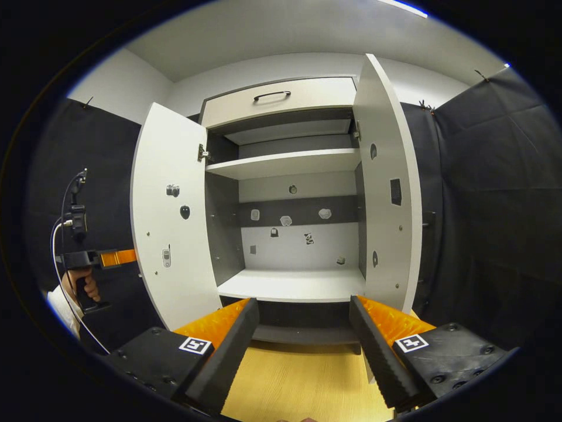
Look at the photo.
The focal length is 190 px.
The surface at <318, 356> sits 0.521 m from the camera.
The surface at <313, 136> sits 0.707 m from the camera.
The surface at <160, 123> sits 0.328 m from the camera.
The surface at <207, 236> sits 0.541 m from the camera.
